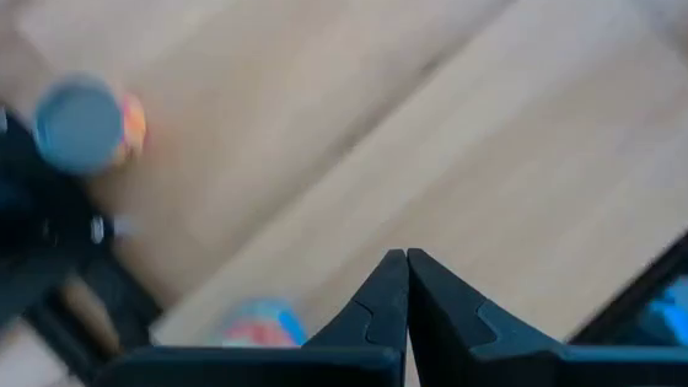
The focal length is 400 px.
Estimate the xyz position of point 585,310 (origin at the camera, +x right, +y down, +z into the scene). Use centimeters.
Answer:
(16.6, 8.0, 26.3)

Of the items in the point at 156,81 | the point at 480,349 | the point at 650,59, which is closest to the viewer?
the point at 480,349

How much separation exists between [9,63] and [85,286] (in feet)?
0.618

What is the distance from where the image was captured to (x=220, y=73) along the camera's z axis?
0.320 m

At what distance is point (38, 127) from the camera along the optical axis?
11.48 inches

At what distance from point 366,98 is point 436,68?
0.200 ft

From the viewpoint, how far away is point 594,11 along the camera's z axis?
26.4cm

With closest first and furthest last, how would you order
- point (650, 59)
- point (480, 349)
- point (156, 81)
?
point (480, 349)
point (650, 59)
point (156, 81)

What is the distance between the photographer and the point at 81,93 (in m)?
0.294

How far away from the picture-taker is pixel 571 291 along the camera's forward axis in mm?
263

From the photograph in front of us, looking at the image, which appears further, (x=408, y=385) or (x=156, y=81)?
(x=156, y=81)

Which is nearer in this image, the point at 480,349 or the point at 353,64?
the point at 480,349

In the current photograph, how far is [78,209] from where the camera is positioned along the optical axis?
0.302m

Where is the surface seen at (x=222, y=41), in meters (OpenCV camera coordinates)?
(-0.096, -0.121, 0.320)

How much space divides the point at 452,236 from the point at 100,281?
261 mm

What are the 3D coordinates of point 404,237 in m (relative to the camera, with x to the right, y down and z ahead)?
(0.041, 0.030, 0.268)

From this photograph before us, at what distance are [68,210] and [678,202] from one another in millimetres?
438

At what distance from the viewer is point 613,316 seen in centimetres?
29.4

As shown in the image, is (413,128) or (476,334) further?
(413,128)

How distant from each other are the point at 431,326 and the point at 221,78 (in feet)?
0.967

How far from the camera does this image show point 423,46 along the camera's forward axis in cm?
31.4

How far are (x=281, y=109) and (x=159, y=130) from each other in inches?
3.90

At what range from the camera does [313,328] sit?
27.0cm
